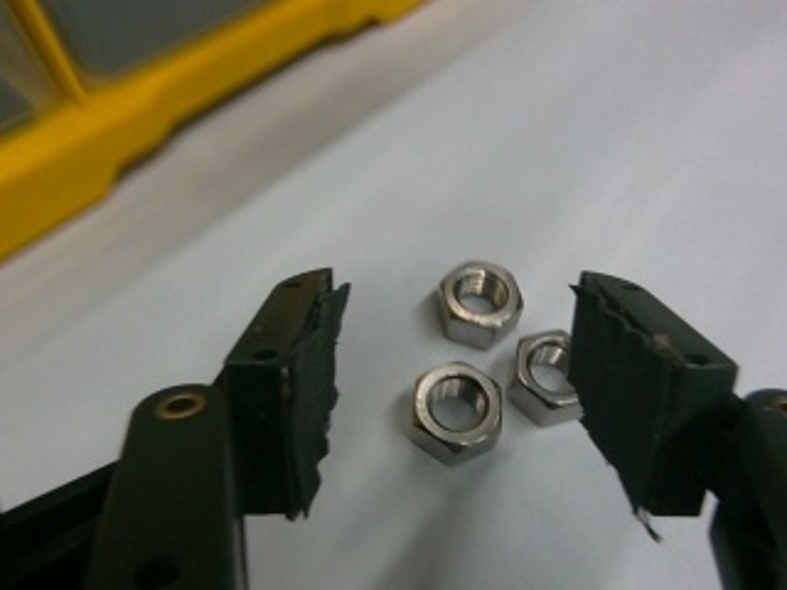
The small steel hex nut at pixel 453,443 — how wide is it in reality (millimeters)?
Something like 21 mm.
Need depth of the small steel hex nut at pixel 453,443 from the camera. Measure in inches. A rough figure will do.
The camera is 5 in from the small steel hex nut at pixel 453,443.
